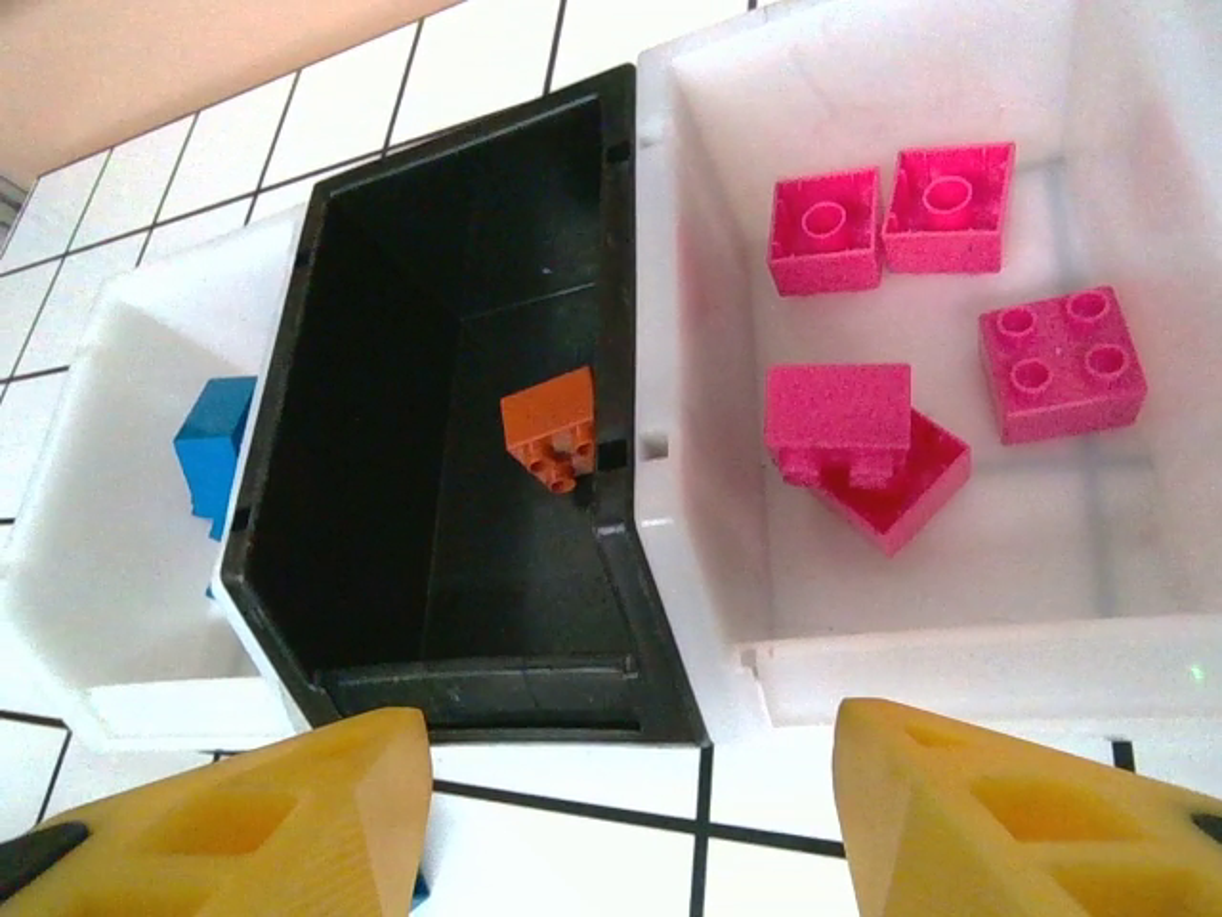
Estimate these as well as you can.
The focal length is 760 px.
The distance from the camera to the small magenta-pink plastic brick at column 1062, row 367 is 188 millimeters.
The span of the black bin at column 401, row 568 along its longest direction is 181 millimeters.
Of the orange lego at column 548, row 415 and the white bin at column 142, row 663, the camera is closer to the orange lego.
